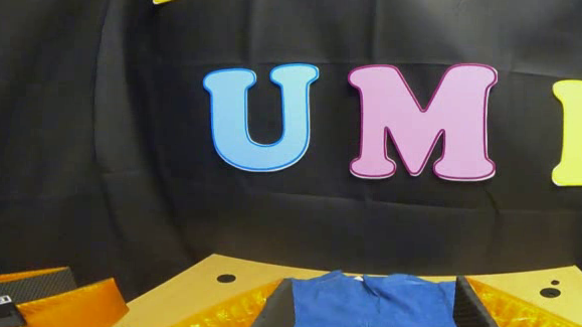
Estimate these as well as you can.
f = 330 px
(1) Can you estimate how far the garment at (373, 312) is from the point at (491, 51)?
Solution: 76.2 centimeters
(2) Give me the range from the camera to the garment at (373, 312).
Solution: 64.2 centimeters
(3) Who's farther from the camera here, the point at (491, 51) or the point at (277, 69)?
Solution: the point at (277, 69)
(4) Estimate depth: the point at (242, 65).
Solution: 84.8 centimeters
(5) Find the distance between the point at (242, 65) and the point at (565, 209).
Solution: 99.6 centimeters
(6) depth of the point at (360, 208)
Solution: 82.1 centimeters
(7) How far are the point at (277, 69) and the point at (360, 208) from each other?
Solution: 46.5 centimeters
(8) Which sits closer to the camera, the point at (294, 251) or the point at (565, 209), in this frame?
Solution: the point at (565, 209)
